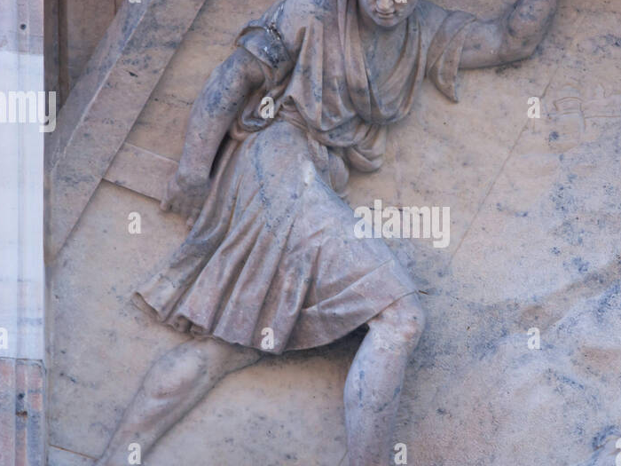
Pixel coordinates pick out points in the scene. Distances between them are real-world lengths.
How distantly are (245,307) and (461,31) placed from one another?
1436 millimetres

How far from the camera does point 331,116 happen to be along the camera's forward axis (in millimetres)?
8910

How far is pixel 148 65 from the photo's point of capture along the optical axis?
8997 mm

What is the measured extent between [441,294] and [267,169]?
2.87 feet

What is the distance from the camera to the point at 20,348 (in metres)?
8.59

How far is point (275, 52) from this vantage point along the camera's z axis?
28.9ft

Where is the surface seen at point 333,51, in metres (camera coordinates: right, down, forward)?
(0.09, -0.71, 8.85)

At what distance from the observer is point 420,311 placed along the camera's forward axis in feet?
28.5

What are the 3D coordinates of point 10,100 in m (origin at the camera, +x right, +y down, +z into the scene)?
(-1.15, -0.51, 8.69)

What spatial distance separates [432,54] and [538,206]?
75 centimetres

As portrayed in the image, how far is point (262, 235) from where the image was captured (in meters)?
8.81

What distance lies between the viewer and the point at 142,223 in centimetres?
905

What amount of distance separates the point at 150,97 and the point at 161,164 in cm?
27

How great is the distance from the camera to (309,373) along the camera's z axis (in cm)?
897

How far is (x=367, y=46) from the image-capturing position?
8.92m

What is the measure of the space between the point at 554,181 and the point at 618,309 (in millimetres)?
592

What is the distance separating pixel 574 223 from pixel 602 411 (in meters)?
0.78

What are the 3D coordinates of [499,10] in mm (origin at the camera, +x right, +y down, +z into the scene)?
(773, -913, 9209)
